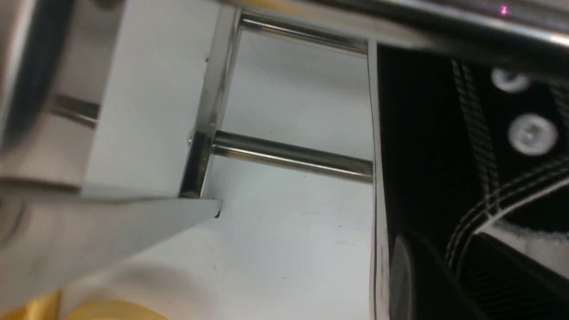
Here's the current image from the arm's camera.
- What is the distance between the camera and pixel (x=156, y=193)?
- 24.8 cm
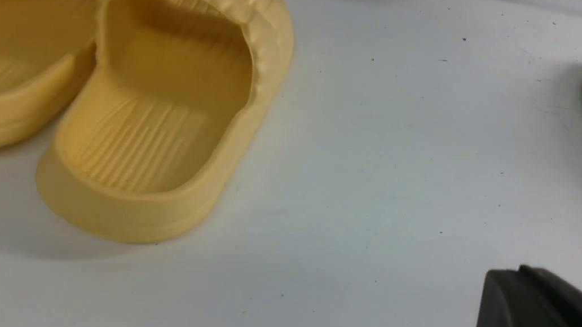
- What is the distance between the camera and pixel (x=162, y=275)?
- 22.7 cm
